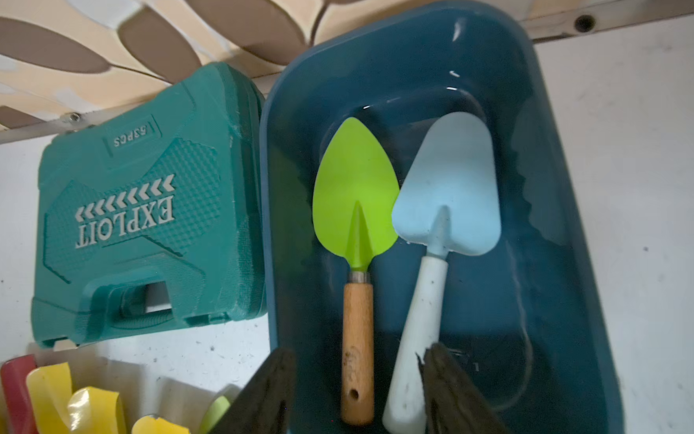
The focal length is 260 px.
- Is the surface at 115,66 nearer to the camera than the surface at 385,141, or the other way round?
= surface at 385,141
- At what distance from the camera does the surface at 170,8 appear in centimeters?
= 20.5
- please estimate depth for the surface at 178,398
In centimeters, please.
= 25.5
- How far from the camera would you say the surface at 205,121 is in centimeters?
= 20.7
- Depth reading at the surface at 501,204 in centimeters?
= 18.5
- Distance, the surface at 178,398 to the surface at 115,66 in centimeters?
= 31.2
